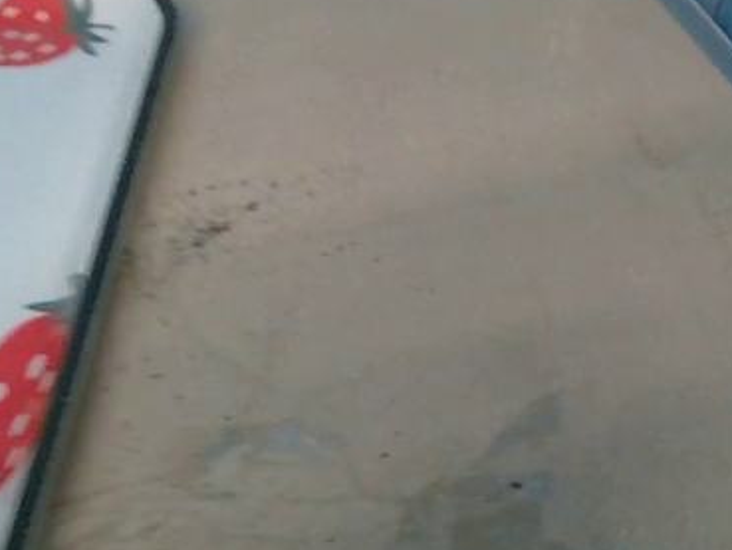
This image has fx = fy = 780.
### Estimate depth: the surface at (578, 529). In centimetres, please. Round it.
~22 centimetres

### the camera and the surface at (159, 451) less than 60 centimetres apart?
yes

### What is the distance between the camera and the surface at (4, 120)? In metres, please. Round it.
~0.35 metres

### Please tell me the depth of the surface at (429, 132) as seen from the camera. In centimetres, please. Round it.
~34 centimetres

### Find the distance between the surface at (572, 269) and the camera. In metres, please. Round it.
~0.29 metres

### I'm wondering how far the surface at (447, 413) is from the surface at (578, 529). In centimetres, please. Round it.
~6 centimetres

